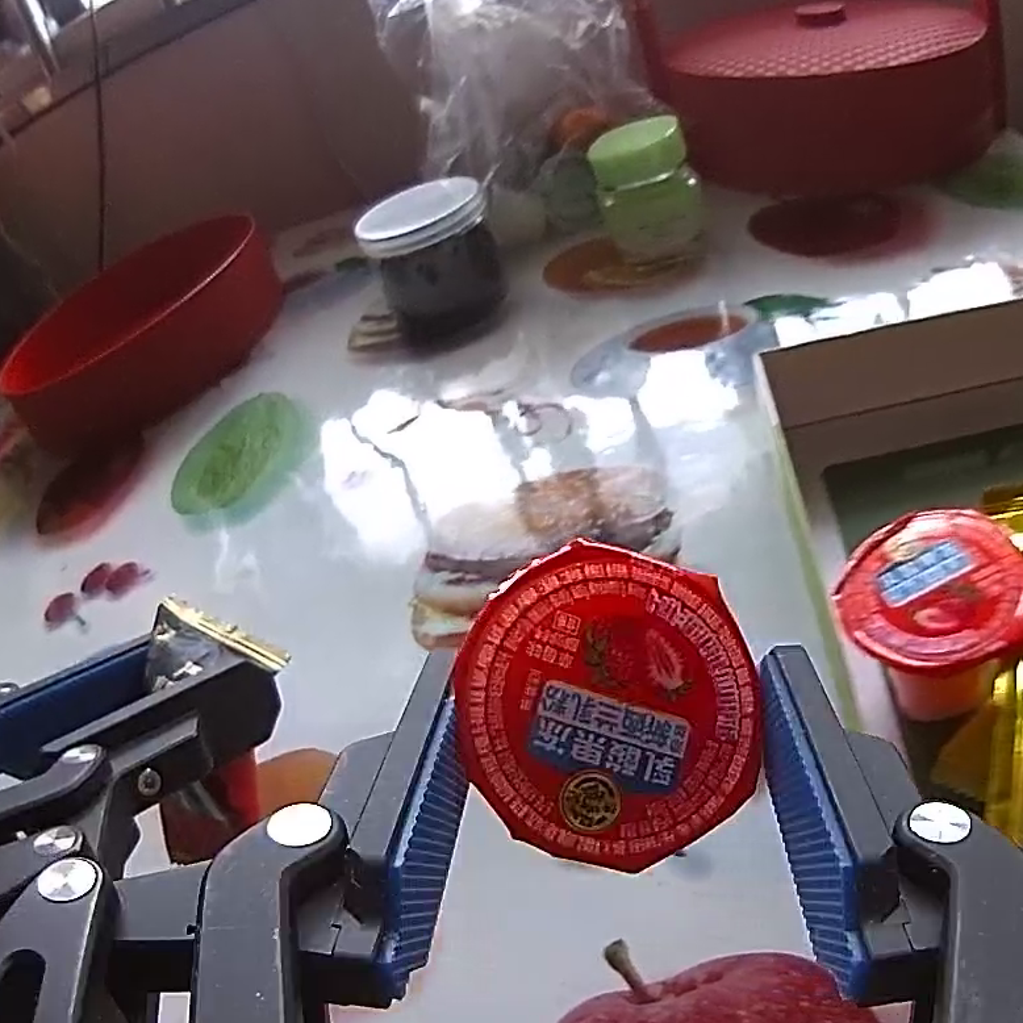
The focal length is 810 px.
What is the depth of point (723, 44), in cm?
45.5
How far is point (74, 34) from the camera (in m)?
0.531
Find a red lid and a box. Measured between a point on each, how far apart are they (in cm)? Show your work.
Red lid: pixel (601, 681), depth ≈ 10.5 cm
Box: pixel (901, 403), depth ≈ 27.6 cm
Difference across the image ≈ 11.6 cm
Depth difference = 27.6 - 10.5 = 17.1 cm
Total distance = √(difference across the image² + depth difference²) = √(11.6² + 17.1²) = 20.7 cm
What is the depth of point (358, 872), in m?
0.073
